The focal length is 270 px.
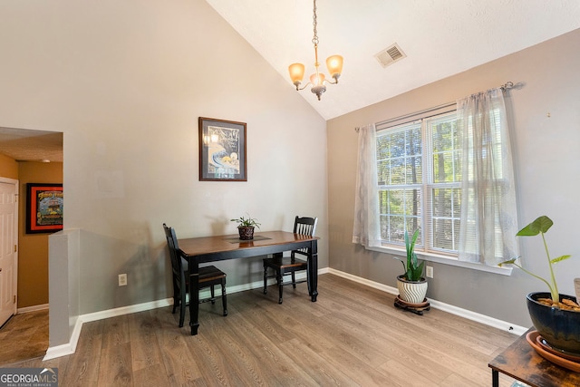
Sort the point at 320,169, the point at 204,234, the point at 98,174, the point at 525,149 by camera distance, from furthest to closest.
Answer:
the point at 320,169 > the point at 204,234 > the point at 98,174 > the point at 525,149

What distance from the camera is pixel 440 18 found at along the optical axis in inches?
98.0

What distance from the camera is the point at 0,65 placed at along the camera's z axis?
2.48m

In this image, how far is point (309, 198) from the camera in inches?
169

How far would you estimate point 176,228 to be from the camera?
321cm

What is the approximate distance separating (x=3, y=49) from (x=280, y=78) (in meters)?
2.96

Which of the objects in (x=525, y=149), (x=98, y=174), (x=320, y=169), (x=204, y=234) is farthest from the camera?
(x=320, y=169)

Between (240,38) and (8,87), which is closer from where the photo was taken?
(8,87)

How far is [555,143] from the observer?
223cm

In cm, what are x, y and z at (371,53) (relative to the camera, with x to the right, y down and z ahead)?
(94, -161, 311)

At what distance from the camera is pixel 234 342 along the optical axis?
2332 millimetres

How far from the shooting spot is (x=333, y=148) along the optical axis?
4.38m

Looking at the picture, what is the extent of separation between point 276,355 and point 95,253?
2.16m

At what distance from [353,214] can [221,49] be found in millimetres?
2917

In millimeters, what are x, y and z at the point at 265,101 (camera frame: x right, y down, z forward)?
(-359, -1332, 3883)

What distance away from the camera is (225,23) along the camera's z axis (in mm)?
3561

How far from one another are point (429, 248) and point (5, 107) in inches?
178

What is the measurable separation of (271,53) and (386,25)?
1609 mm

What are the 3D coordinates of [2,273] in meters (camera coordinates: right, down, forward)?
(-3.88, 1.08, 3.64)

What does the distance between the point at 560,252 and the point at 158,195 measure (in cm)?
387

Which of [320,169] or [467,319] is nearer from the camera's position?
[467,319]

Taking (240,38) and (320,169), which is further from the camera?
(320,169)

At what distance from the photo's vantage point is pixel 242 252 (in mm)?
2662
